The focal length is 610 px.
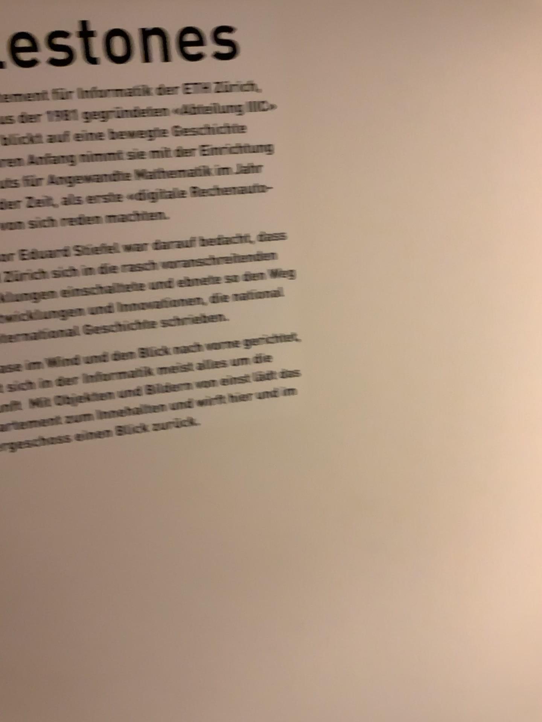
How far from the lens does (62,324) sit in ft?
3.30

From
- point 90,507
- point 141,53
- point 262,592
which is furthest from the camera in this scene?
point 262,592

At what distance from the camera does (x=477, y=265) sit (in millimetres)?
1119

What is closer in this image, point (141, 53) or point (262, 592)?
point (141, 53)

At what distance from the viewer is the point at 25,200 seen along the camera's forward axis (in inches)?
38.3

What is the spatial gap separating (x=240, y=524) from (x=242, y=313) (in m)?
0.38

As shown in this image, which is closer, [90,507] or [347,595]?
[90,507]

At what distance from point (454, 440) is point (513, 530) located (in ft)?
0.75

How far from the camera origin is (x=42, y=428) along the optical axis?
1021mm

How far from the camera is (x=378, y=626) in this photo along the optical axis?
1.17 meters

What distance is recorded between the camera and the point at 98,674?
109cm

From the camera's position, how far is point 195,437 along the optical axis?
106 cm

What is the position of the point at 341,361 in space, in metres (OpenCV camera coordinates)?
(0.13, 0.01, 1.09)

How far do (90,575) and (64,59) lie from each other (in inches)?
34.0

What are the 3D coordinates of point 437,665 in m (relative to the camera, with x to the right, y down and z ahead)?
(0.33, 0.62, 1.20)

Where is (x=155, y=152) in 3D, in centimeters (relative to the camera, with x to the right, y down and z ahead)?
(-19, -33, 100)

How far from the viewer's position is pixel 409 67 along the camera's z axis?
3.44ft

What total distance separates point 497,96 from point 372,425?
0.63 metres

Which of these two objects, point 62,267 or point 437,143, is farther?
point 437,143

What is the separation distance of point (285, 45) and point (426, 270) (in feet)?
1.50

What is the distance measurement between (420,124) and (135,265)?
21.8 inches

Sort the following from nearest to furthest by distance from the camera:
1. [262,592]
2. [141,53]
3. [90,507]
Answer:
[141,53]
[90,507]
[262,592]

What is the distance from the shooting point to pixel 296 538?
1.12 metres
